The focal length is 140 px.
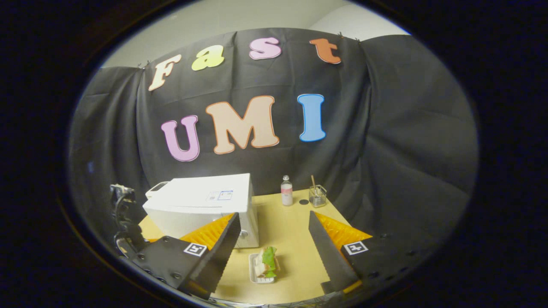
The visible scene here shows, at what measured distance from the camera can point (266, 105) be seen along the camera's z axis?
0.645 metres

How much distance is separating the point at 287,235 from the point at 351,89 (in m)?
0.940

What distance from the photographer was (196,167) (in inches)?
28.84

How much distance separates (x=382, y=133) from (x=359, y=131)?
6.18 inches

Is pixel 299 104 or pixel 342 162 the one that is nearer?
pixel 299 104

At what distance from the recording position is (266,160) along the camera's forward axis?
2.449ft

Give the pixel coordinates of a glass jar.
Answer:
(317,196)

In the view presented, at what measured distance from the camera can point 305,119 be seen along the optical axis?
684 mm

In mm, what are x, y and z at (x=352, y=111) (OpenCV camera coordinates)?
(457, -308, 669)

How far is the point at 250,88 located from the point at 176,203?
67.6 centimetres

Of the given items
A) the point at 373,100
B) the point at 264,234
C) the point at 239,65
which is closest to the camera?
the point at 264,234

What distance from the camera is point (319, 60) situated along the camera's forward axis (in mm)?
571

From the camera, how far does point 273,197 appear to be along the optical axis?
792mm

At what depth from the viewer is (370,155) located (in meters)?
0.719

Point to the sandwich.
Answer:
(266, 263)

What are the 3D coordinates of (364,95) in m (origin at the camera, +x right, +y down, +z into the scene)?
(0.575, -0.454, 0.648)

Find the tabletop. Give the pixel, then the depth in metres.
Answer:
(295,239), 0.456 metres

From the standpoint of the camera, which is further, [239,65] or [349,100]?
[349,100]

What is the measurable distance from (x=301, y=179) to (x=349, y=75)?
82.5 centimetres

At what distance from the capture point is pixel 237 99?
2.046 ft

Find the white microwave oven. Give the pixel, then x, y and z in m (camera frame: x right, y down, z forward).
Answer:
(201,205), at (-0.232, 0.170, 0.365)

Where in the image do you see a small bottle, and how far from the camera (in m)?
(286, 191), 0.670 m
